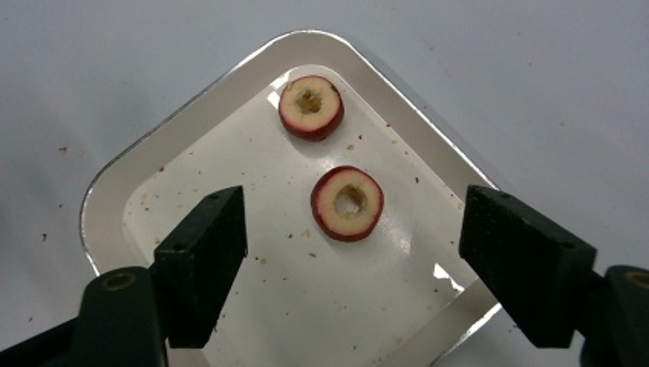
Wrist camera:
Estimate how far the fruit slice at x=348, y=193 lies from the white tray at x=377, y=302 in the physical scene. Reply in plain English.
About 0.05 metres.
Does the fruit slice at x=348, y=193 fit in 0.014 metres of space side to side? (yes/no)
no
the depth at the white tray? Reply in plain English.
I'd estimate 0.14 metres.
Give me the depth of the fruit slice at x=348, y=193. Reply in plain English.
Its depth is about 0.14 metres.
